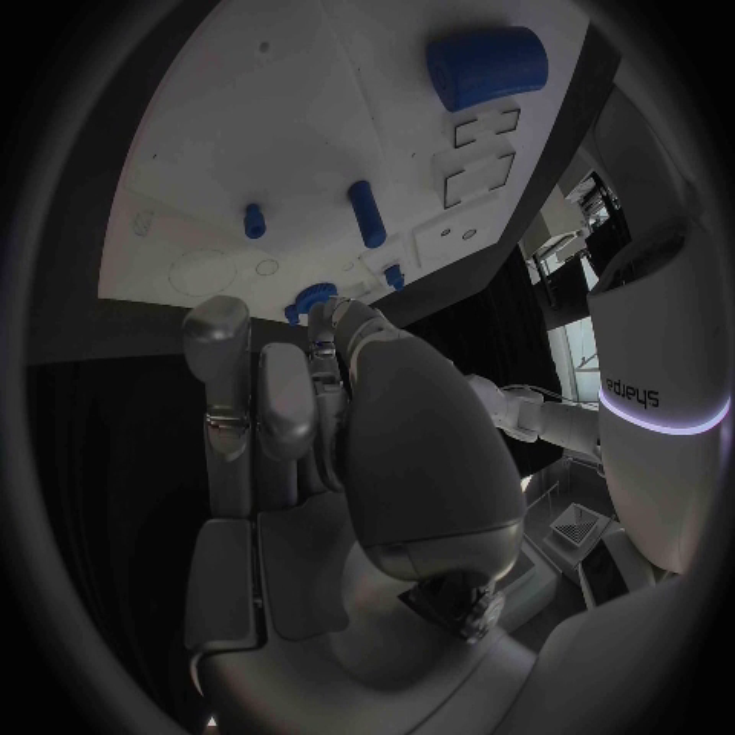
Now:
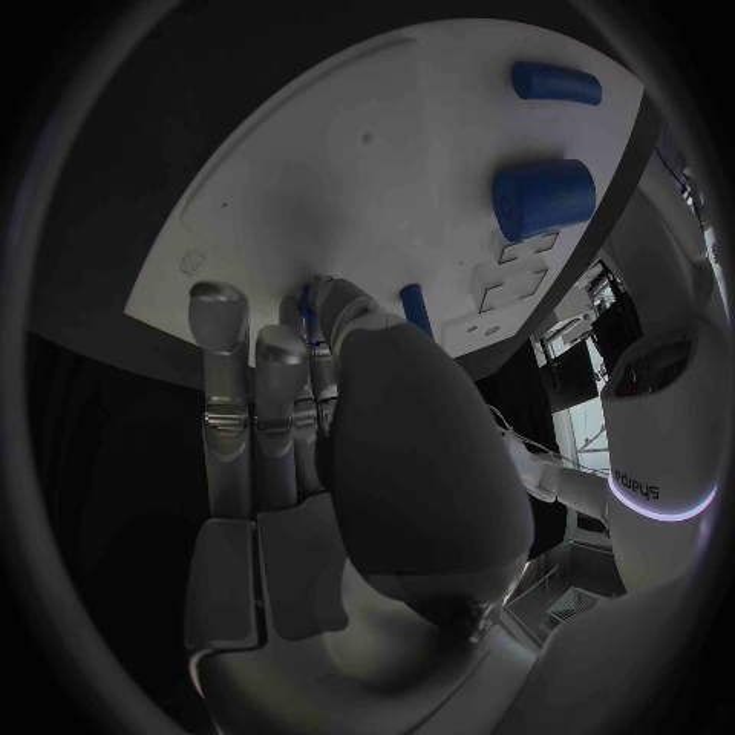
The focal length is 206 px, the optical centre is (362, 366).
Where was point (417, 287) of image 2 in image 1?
[365, 184]
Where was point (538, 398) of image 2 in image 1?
[532, 315]
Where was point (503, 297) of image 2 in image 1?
[471, 191]
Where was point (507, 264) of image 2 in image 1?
[465, 147]
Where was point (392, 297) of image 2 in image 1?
[340, 200]
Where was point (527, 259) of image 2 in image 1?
[488, 142]
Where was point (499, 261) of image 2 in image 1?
[455, 144]
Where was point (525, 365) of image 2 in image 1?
[519, 282]
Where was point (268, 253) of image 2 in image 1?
[205, 185]
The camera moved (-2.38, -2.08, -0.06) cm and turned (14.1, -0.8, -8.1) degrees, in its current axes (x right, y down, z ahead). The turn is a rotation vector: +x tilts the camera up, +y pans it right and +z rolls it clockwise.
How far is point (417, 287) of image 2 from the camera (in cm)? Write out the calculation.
Match in image 1: (365, 184)
Lens distortion: too large to triangulate
Depth ≈ 13.9 cm
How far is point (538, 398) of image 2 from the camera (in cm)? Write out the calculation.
Match in image 1: (532, 315)
Lens distortion: too large to triangulate
Depth ≈ 124.7 cm
